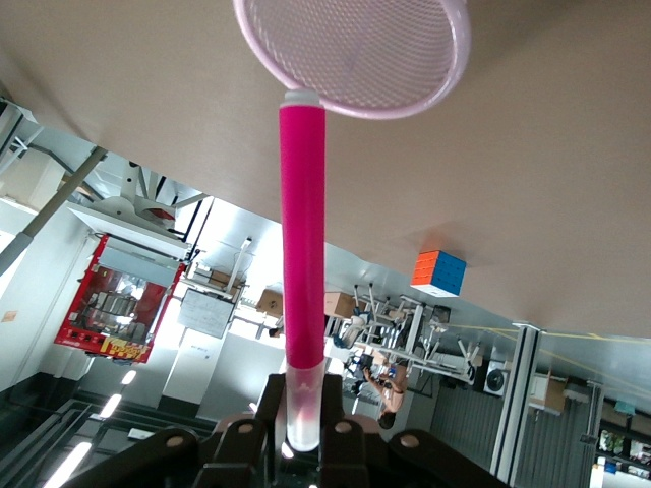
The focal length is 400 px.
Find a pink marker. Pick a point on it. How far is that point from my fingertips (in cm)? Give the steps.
Where the fingertips would meet: pixel (303, 397), depth ~ 16.4 cm
Pink marker: pixel (304, 234), depth ~ 12.5 cm
Forward = object depth - fingertip depth = 12.5 - 16.4 = -3.9 cm
Right of the fingertips ~ 0.3 cm
Down from the fingertips ~ -6.7 cm
Straight-line distance = sqrt(forward**2 + right**2 + down**2) = sqrt((-3.9)**2 + 0.3**2 + (-6.7)**2) = 7.8 cm
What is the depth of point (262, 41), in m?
0.154
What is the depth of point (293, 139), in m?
0.116
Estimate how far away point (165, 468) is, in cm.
10.1
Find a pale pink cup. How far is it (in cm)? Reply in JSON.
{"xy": [357, 51], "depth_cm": 18.4}
